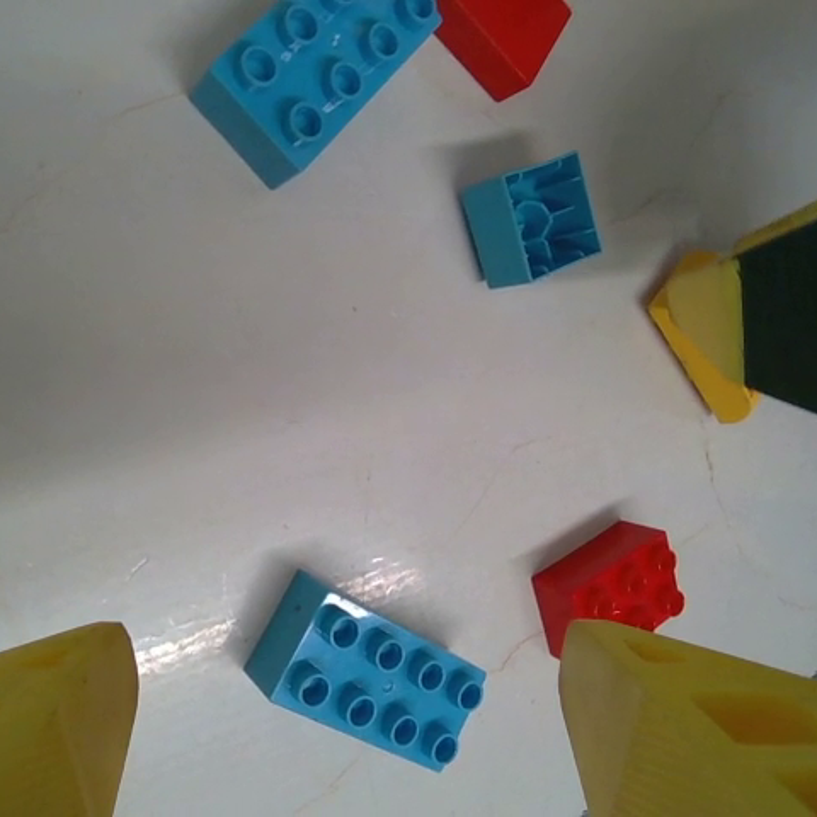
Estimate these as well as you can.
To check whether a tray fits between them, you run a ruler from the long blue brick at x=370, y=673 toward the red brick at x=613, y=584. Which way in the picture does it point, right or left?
right
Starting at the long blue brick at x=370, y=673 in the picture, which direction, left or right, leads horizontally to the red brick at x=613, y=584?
right
